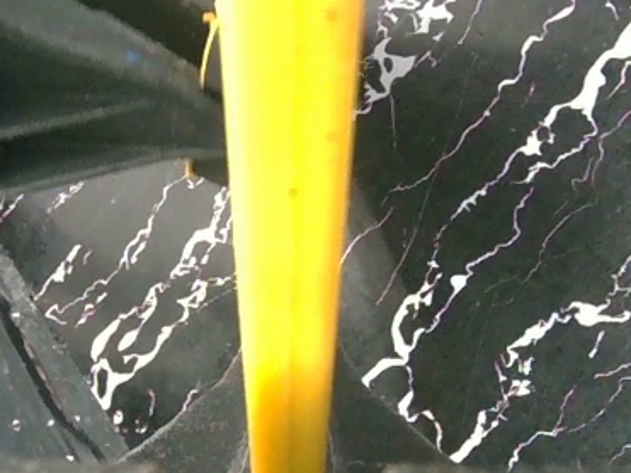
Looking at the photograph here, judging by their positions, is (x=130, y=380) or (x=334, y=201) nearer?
(x=334, y=201)

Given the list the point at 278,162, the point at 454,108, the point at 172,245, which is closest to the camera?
the point at 278,162

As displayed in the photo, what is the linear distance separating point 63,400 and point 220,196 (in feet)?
0.486

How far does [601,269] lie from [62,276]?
1.025 ft

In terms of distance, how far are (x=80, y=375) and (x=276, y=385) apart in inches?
14.90

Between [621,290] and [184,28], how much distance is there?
0.198m

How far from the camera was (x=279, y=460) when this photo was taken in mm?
75

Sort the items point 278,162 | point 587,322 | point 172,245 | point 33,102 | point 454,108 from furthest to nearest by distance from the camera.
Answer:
point 172,245 > point 454,108 > point 587,322 > point 33,102 > point 278,162

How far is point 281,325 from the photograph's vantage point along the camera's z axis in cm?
6.3

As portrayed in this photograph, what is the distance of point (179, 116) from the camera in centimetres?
18.7

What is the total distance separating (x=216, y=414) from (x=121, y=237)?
0.357 meters

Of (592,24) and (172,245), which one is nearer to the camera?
(592,24)

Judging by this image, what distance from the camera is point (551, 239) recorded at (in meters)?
0.312

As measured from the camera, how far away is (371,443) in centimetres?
8.6

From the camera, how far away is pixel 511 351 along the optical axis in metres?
0.305

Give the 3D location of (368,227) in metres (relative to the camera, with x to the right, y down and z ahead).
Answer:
(0.025, -0.004, 0.358)

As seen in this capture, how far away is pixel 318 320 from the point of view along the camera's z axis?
0.209 feet

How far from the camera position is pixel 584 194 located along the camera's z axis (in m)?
0.312

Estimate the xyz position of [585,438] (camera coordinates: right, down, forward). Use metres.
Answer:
(0.102, 0.077, 0.280)

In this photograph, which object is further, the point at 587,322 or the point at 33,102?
the point at 587,322

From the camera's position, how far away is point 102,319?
42.3 cm

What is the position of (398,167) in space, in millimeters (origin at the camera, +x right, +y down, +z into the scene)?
(40, -33, 361)

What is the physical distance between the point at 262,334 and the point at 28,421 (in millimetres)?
410
